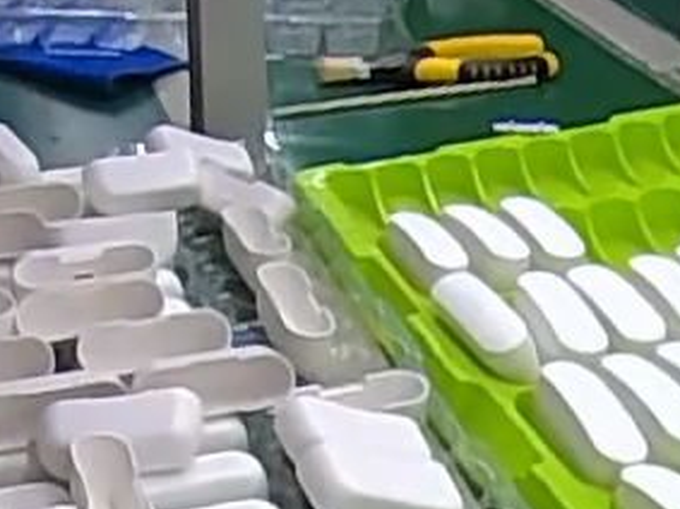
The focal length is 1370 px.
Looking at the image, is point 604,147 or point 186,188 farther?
point 604,147

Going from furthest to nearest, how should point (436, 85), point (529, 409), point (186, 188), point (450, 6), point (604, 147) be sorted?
1. point (450, 6)
2. point (436, 85)
3. point (604, 147)
4. point (186, 188)
5. point (529, 409)

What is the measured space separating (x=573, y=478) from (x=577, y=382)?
51 millimetres

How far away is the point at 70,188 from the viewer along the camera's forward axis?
703 millimetres

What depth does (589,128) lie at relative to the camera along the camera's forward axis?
0.83 m

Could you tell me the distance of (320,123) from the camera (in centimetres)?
95.9

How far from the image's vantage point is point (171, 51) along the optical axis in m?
1.00

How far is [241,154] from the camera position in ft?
2.56

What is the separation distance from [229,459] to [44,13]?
22.33 inches

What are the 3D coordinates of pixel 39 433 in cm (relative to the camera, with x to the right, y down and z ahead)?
(-11.8, 7.1, 53.5)

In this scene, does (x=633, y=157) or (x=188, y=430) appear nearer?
(x=188, y=430)

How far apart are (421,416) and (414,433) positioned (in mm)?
15

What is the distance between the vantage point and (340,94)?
96.8 cm

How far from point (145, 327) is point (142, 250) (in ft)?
0.17

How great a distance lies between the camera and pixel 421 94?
95.8cm

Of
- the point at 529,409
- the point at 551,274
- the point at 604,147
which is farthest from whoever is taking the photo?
the point at 604,147

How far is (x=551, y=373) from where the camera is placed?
1.908 feet

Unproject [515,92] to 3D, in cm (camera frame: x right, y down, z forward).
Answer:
(12.0, -11.3, 95.9)

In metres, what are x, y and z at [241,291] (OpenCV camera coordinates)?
(-0.051, 0.019, 0.705)

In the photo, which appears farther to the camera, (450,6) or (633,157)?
(450,6)

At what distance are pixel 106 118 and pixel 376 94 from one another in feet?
0.62

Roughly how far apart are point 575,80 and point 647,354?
391 mm

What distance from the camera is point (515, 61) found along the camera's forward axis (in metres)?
0.96
